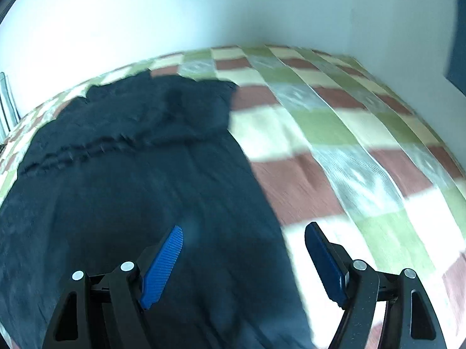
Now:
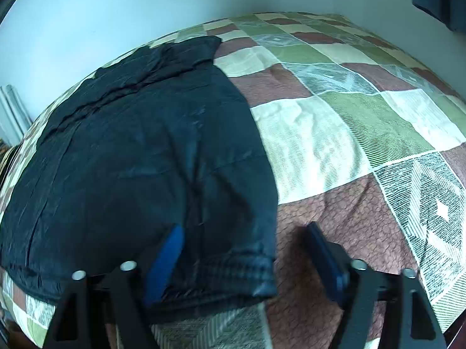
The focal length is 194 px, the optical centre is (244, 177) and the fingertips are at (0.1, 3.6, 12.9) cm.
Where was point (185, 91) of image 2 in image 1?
[197, 176]
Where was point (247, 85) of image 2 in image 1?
[274, 186]
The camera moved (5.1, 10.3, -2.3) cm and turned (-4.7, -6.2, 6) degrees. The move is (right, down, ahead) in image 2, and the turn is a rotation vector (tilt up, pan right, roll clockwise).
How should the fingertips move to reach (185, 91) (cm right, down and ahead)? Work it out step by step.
Same point in image 1: (197, 176)
Lens distortion: too large to triangulate
Depth by eye ≈ 21.3 cm
Right of the camera ≈ -7.2 cm
Down from the camera ≈ -10.6 cm
Offset = (right, down, depth) − fingertips = (-7.2, -10.6, 21.3) − (0.1, 3.6, 12.9) = (-7.3, -14.2, 8.4) cm
Would closing now pinch that exact spot? no
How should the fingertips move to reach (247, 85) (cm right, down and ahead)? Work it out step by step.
Same point in image 1: (274, 186)
Lens distortion: too large to triangulate
Depth by eye ≈ 22.6 cm
Right of the camera ≈ 0.4 cm
Down from the camera ≈ -11.6 cm
Offset = (right, down, depth) − fingertips = (0.4, -11.6, 22.6) − (0.1, 3.6, 12.9) = (0.3, -15.2, 9.7) cm
Would closing now pinch that exact spot? no
